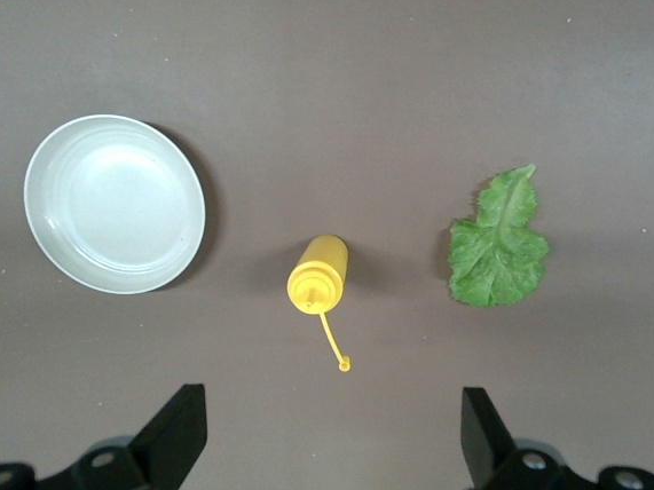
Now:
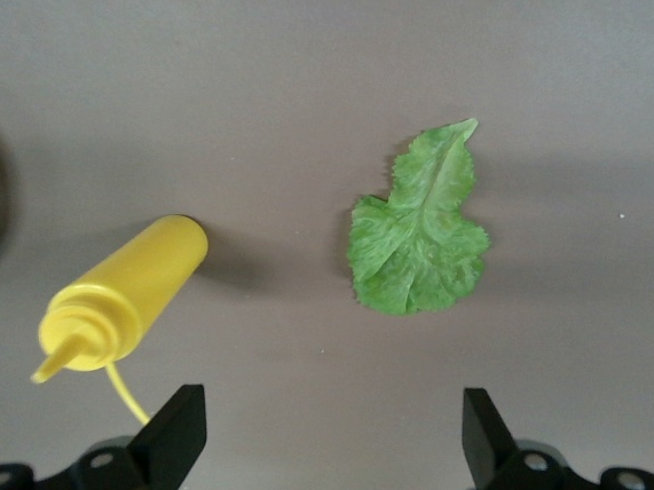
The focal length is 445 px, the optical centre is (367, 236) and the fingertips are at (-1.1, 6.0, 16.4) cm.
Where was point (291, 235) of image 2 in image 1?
[406, 248]
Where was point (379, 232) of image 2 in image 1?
[471, 243]
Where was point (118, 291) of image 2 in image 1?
[330, 266]
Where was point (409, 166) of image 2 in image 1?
[489, 197]
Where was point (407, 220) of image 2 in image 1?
[488, 235]
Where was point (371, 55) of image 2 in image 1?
[460, 125]
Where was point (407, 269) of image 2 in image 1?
[489, 271]
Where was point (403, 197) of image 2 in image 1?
[485, 219]
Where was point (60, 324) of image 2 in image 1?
[303, 282]
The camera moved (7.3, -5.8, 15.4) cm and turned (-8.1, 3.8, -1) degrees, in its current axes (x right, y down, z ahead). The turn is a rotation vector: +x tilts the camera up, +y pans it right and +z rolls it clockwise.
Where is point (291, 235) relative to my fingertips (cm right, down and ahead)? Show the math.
Match in image 1: (406, 248)
Lens distortion: small
Corrected for the turn = (406, 248) rotated by (8.1, -3.8, 1) degrees = (377, 185)
Disparity in x = 377 − 291 = 86 px
Pixels from centre = 377 − 367 = 10 px
Depth = (focal length × move right − pixels from centre × move ahead) / disparity = (445 × 7.3 − 10 × 15.4) / 86 = (3248.5 − 154) / 86 = 3094.5 / 86 = 36.0 cm
Right of the camera = (x − centre x) × depth / focal length = (291 − 367) × 36.0 / 445 = -6.1 cm
Down from the camera = (y − centre y) × depth / focal length = (235 − 236) × 36.0 / 445 = -0.1 cm
Offset = (right, down, depth) − fingertips = (-6.1, -0.1, 36.0) − (-1.1, 6.0, 16.4) = (-5.0, -6.1, 19.6) cm
Between the fingers? no
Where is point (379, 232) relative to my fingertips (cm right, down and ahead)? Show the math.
Match in image 1: (471, 243)
Lens distortion: small
Corrected for the turn = (471, 243) rotated by (8.1, -3.8, 1) degrees = (441, 182)
Disparity in x = 441 − 379 = 62 px
Pixels from centre = 441 − 367 = 74 px
Depth = (focal length × move right − pixels from centre × move ahead) / disparity = (445 × 7.3 − 74 × 15.4) / 62 = (3248.5 − 1139.6) / 62 = 2108.9 / 62 = 34.0 cm
Right of the camera = (x − centre x) × depth / focal length = (379 − 367) × 34.0 / 445 = 0.9 cm
Down from the camera = (y − centre y) × depth / focal length = (232 − 236) × 34.0 / 445 = -0.3 cm
Offset = (right, down, depth) − fingertips = (0.9, -0.3, 34.0) − (-1.1, 6.0, 16.4) = (2.0, -6.3, 17.6) cm
Between the fingers? no
